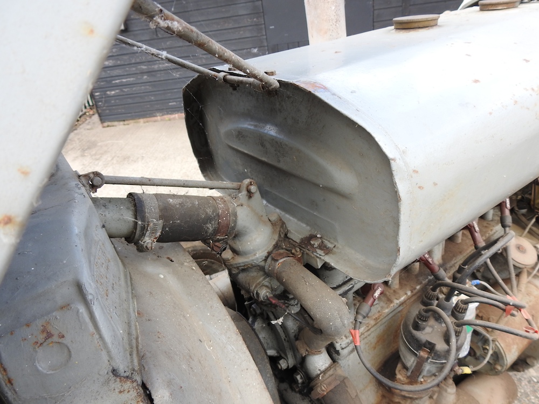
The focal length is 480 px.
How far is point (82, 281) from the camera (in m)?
0.465
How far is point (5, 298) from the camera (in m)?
0.450
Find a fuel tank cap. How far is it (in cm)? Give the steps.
Location: (415, 21)
Edges: (393, 23), (439, 17)
Span in pixels = √((439 - 393)² + (23 - 17)²) = 46 px
Physical span ≈ 8.5 cm
Depth = focal length · physical span / span in pixels = 480 · 8.5 / 46 = 88.7 cm
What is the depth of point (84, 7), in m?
0.365
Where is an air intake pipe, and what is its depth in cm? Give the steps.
Location: (311, 301)
Edges: (278, 252), (334, 339)
Span in pixels = √((334 - 278)² + (339 - 252)²) = 103 px
Physical span ≈ 14.7 cm
Depth = focal length · physical span / span in pixels = 480 · 14.7 / 103 = 68.5 cm
